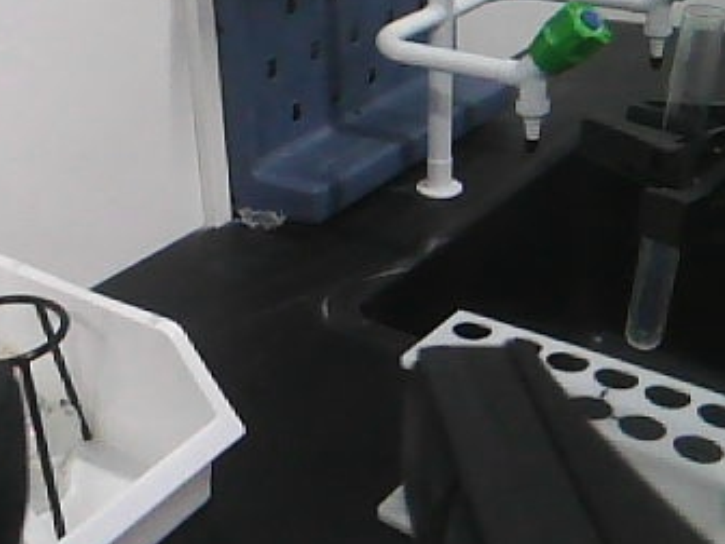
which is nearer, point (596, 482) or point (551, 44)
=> point (596, 482)
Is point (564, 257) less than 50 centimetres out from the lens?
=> no
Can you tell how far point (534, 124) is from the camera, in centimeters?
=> 86.0 centimetres
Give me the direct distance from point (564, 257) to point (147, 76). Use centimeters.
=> 53.3 centimetres
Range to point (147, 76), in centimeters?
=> 91.8 centimetres
